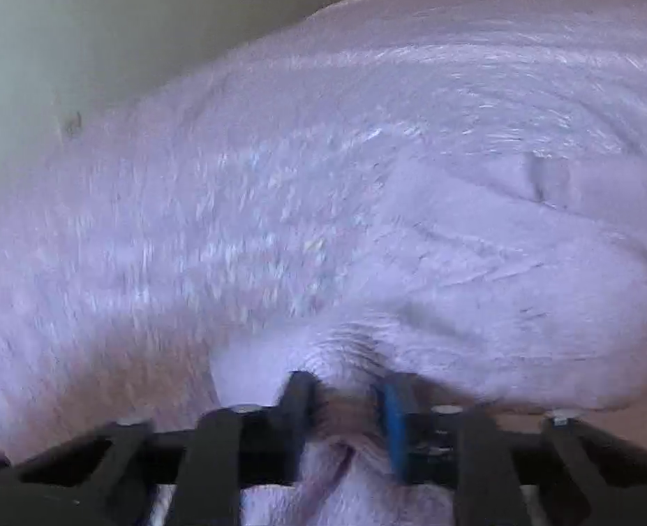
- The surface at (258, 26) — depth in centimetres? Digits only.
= 216.7
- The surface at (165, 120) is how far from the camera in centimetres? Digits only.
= 54.8
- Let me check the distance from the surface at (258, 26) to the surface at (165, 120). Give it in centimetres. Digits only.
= 185.6
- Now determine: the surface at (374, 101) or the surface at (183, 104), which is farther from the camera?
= surface at (183, 104)
